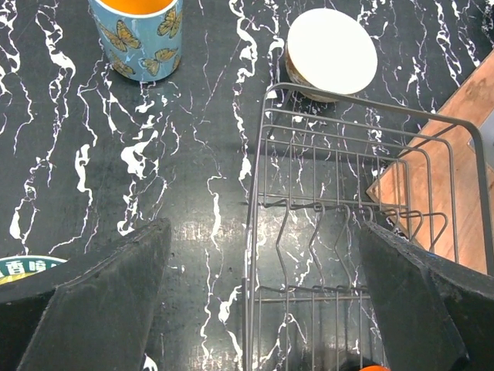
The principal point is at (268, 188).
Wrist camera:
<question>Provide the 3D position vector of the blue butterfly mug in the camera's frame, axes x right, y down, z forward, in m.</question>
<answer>(-0.115, -0.146, 0.293)</answer>
